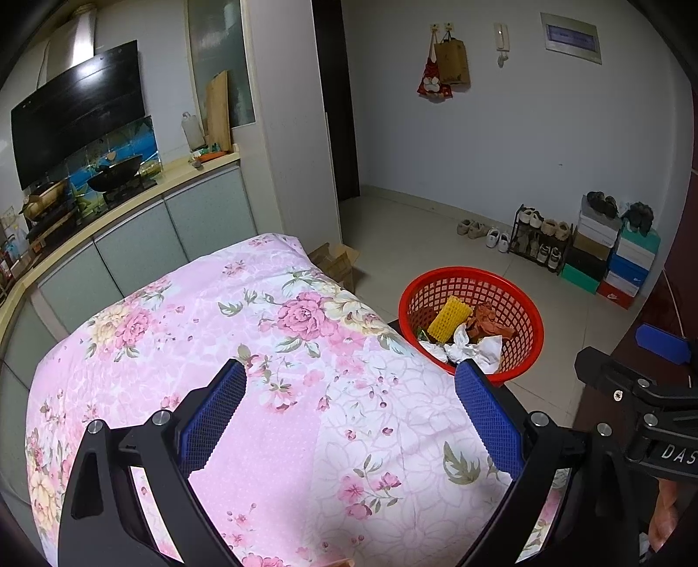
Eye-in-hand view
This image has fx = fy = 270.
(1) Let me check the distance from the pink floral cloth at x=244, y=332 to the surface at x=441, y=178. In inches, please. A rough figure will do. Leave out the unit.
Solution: 81
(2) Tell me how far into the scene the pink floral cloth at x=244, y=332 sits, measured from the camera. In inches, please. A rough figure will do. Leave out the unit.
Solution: 12
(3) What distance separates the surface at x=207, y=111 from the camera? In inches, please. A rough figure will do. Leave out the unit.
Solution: 40
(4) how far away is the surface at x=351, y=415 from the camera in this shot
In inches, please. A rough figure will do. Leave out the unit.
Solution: 9
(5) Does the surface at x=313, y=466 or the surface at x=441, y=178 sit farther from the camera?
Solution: surface at x=441, y=178
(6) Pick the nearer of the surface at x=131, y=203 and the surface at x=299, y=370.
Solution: surface at x=299, y=370
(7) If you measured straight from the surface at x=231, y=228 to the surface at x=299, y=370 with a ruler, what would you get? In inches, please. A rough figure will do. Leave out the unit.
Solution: 44
